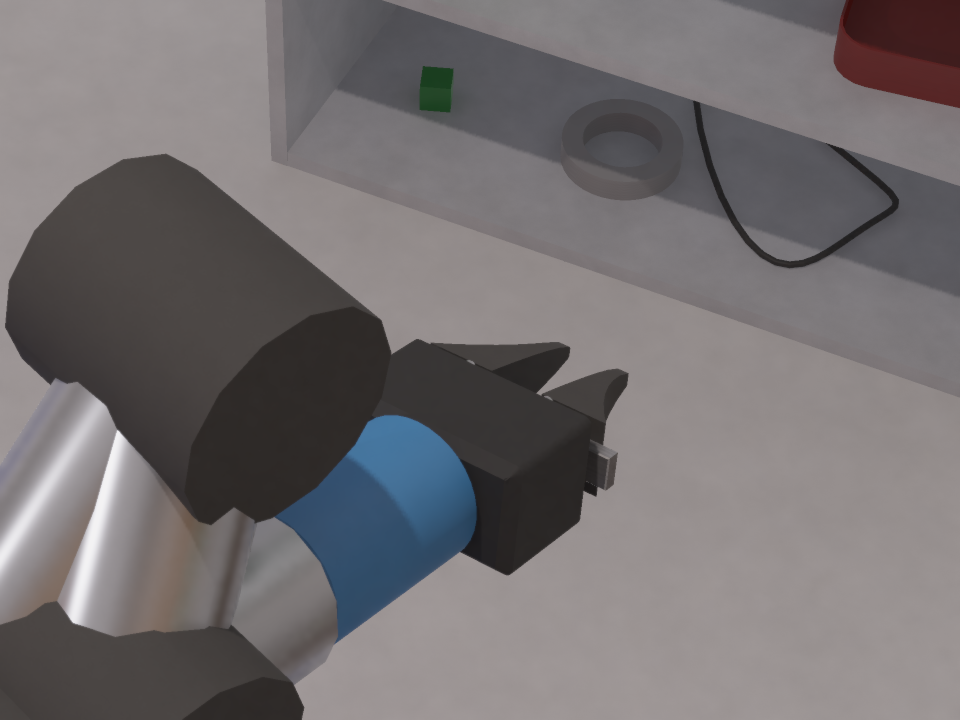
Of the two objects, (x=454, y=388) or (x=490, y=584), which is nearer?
(x=454, y=388)

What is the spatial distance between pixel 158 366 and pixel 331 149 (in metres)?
1.660

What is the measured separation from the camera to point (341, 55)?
2.373 metres

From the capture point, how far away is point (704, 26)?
210.0cm

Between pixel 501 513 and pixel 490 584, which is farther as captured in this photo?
pixel 490 584

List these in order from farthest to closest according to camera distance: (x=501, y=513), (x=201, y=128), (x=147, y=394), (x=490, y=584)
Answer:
1. (x=201, y=128)
2. (x=490, y=584)
3. (x=501, y=513)
4. (x=147, y=394)

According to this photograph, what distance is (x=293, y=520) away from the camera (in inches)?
30.39

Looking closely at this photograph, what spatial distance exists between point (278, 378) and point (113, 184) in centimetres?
8.0

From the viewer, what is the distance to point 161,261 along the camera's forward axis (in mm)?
693

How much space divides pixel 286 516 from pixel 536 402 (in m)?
0.116

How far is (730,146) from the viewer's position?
2352 mm

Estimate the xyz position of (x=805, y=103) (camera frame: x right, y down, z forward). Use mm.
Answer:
(271, -213, 2037)

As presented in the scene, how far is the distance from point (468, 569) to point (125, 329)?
1.346 meters

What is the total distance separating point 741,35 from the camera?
209.3cm

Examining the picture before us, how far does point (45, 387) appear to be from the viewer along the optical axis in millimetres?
2138

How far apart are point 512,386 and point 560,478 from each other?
3.9 cm

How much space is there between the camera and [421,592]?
200.3cm

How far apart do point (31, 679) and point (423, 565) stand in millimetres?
154

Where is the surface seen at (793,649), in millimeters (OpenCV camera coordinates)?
(253, 234, 1977)

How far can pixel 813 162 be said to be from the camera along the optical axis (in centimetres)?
234.1

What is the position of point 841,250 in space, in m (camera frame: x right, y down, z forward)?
(0.334, -0.101, 2.262)

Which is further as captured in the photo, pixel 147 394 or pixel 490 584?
pixel 490 584

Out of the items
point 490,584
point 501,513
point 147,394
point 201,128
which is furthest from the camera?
point 201,128
